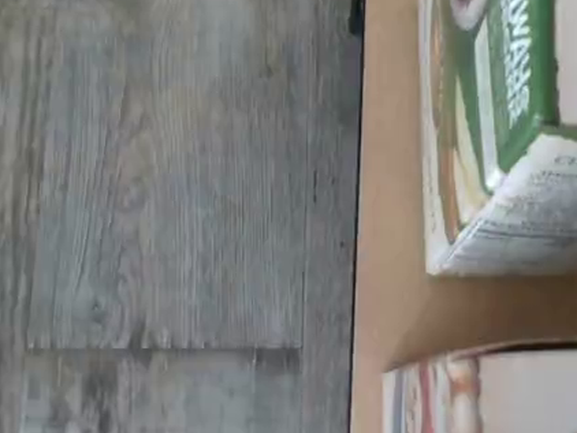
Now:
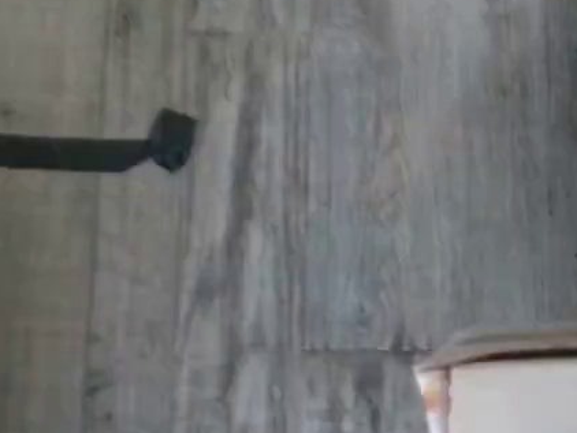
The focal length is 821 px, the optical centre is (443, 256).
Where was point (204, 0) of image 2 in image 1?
out of view
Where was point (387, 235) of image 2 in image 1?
[131, 222]
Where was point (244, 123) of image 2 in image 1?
out of view
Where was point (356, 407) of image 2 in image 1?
[83, 412]
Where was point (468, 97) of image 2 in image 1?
[228, 77]
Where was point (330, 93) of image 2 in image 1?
[74, 69]
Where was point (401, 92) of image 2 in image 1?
[154, 69]
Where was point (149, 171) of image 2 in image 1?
out of view
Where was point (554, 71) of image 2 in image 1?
[322, 53]
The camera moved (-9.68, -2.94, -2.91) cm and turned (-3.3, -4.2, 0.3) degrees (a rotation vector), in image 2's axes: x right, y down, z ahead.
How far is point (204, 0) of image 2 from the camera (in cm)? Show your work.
Match in image 1: out of view, so can't triangulate
Depth ~ 47.4 cm
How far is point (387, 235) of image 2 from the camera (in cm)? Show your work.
Match in image 1: (131, 222)
Lens distortion: small
Corrected for the turn = (131, 222) rotated by (3.3, 4.2, -0.3) degrees = (197, 177)
Parallax in x = 197 - 387 = -190 px
Pixels from centre = 197 - 443 = -246 px
Depth = (focal length * move right - pixels from centre * move ahead) / parallax = (821 * (-9.68) - (-246) * (-2.91)) / (-190) = (-7947.28 - 715.86) / (-190) = -8663.14 / (-190) = 45.6 cm
